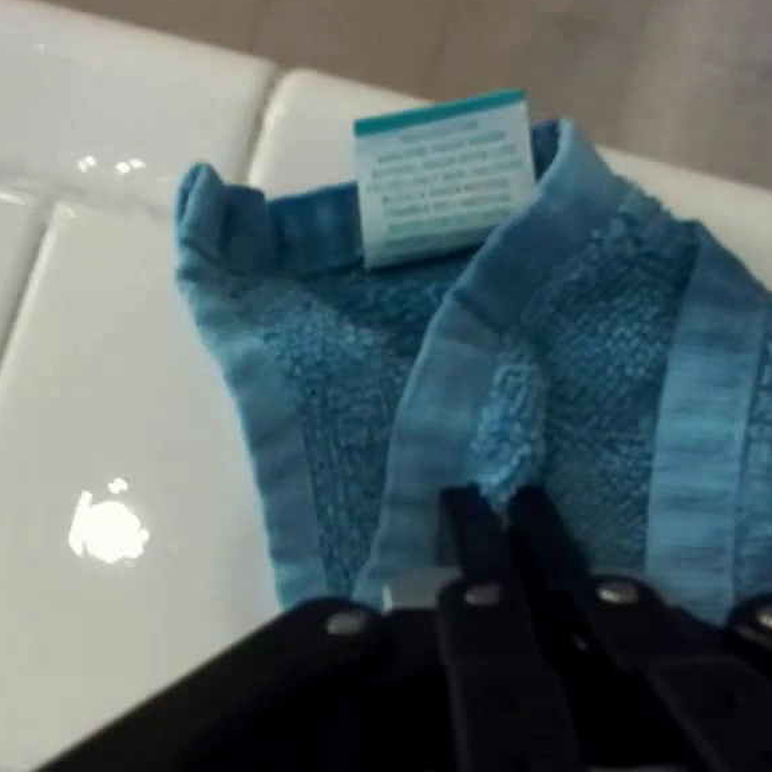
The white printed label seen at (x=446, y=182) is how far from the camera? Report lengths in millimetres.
180 millimetres
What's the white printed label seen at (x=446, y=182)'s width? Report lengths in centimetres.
3.2 centimetres
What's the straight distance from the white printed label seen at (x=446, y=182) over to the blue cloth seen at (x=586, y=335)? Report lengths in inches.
1.5 inches
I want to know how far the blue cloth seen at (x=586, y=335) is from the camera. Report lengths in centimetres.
17.3 centimetres
